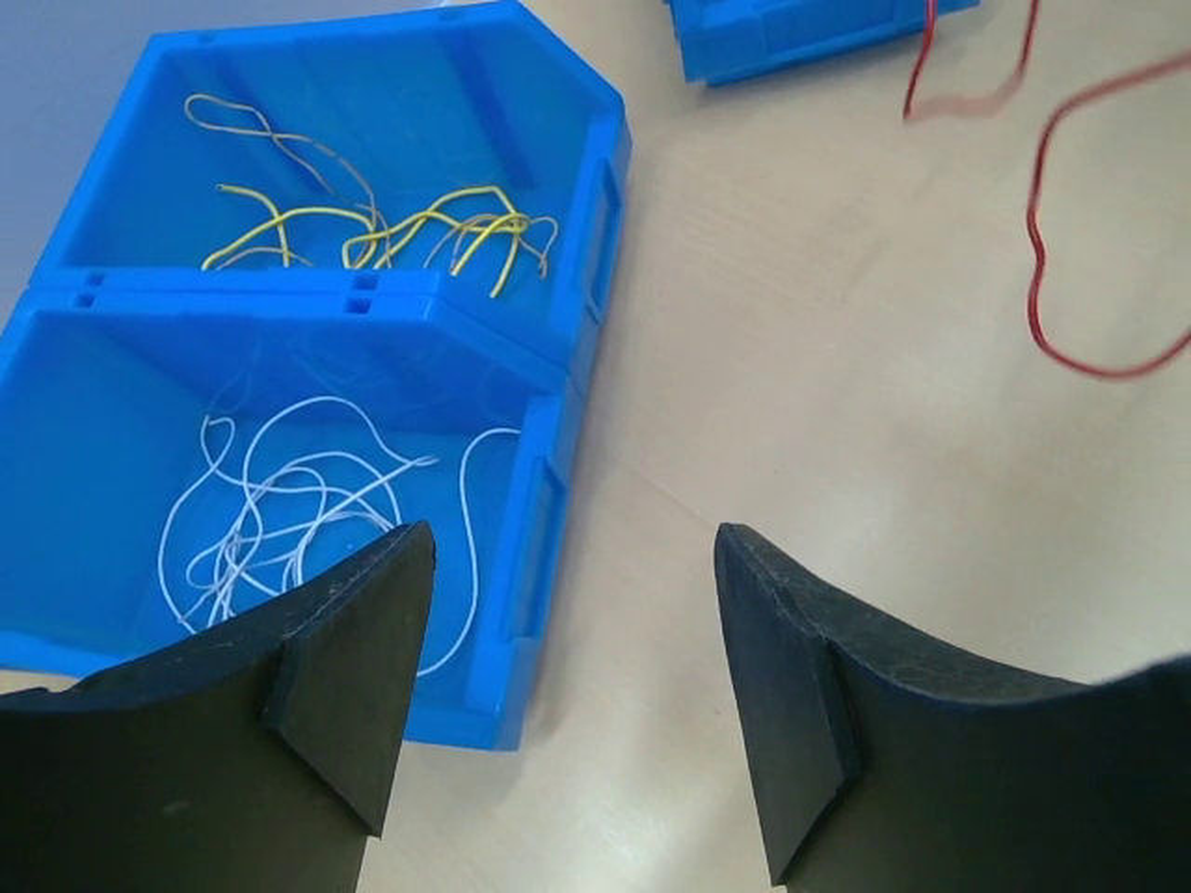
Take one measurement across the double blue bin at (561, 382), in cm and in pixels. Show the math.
Physical span: about 25.1 cm
Edge pixels: (25, 292), (588, 393)
Span in the image = sqrt((588 - 25)^2 + (393 - 292)^2) = 572 px
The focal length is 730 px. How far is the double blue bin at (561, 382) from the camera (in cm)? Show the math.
Depth = focal length * physical span / span in the image = 730 * 25.1 / 572 = 32.0 cm
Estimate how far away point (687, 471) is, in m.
0.337
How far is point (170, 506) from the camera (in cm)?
37.6
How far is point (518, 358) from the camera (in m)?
0.291
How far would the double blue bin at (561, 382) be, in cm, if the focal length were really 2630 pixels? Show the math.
Depth = focal length * physical span / span in the image = 2630 * 25.1 / 572 = 115.4 cm
